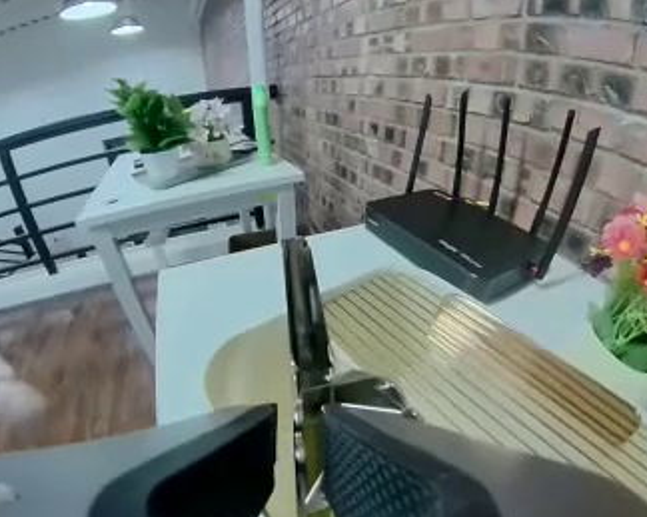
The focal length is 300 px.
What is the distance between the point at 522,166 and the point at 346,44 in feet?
2.254

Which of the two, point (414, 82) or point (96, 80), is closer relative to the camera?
point (414, 82)

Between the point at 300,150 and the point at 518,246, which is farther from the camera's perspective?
the point at 300,150

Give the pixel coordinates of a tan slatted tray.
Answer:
(528, 386)

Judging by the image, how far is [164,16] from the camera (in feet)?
11.849

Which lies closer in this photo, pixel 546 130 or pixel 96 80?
pixel 546 130

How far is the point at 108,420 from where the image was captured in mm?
893

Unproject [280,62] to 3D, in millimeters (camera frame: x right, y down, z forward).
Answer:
(-211, -1009, 1389)

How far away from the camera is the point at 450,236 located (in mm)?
403

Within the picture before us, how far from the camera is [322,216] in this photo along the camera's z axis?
4.445ft

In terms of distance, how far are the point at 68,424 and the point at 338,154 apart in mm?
1463

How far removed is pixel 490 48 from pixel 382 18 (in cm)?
35.6

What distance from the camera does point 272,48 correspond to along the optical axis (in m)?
1.438

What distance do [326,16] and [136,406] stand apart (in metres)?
1.577

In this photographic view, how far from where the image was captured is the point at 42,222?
162.5 cm

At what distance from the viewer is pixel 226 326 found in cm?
32.4

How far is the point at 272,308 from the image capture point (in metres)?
0.349

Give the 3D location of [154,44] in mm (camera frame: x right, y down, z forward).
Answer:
(-2606, -3386, 3769)
